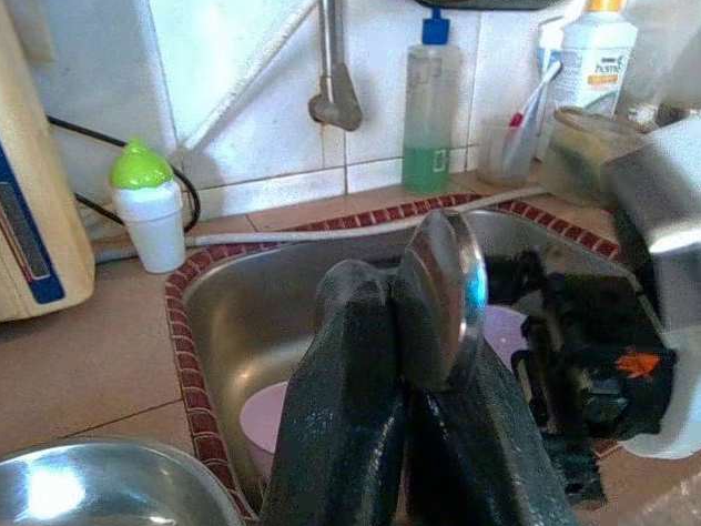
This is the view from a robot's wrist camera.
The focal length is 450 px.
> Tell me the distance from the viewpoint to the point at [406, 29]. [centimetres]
roughly 53.7 cm
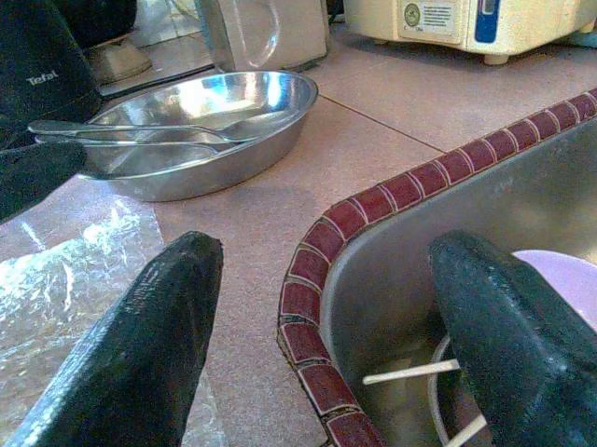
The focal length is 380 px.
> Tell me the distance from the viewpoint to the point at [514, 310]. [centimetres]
roughly 6.6 cm
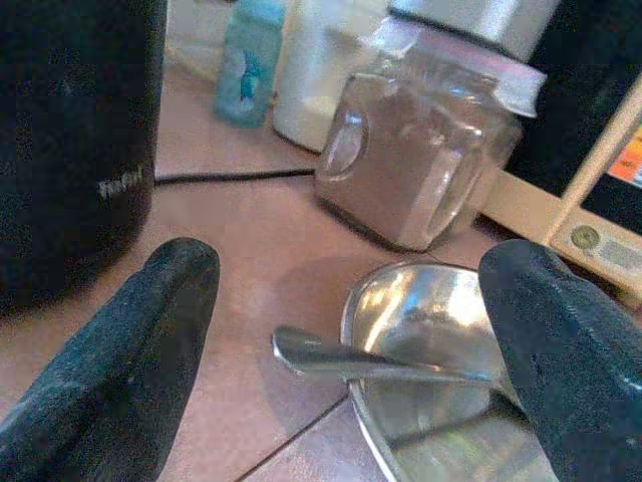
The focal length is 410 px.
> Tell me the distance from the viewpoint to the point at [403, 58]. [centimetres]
roughly 26.2 cm
